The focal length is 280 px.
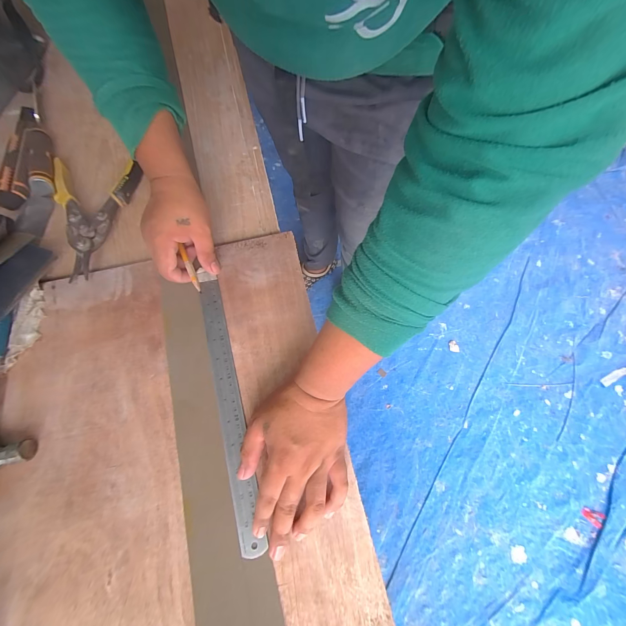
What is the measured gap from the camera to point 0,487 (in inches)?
12.36

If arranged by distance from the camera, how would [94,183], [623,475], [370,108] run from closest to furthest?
1. [370,108]
2. [94,183]
3. [623,475]

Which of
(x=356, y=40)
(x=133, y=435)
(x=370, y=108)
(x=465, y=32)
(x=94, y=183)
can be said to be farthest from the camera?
(x=94, y=183)

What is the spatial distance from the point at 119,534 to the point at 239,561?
13.0cm

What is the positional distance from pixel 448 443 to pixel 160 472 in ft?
2.867

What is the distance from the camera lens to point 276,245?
41.7 centimetres

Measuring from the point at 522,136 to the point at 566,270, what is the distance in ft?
4.340

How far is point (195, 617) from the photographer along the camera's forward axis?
0.887 feet

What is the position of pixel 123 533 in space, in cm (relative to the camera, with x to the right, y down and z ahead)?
(-19.8, 23.1, 29.7)

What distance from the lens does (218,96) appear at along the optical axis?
1.781ft

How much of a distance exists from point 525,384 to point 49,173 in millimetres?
1344

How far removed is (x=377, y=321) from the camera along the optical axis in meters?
0.236

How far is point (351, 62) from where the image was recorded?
1.012 feet

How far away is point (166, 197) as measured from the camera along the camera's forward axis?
1.108 ft

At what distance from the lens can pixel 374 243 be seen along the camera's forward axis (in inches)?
9.00

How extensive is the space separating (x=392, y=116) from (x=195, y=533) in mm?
566

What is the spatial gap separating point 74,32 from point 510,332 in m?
1.262

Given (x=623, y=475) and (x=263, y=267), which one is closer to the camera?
(x=263, y=267)

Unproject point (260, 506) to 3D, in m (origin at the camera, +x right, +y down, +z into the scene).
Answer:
(-0.051, 0.188, 0.277)

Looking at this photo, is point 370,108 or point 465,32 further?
point 370,108

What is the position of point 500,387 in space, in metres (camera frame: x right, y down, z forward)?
(0.636, 0.251, 0.962)

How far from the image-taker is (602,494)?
2.787 feet

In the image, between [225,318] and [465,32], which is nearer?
[465,32]
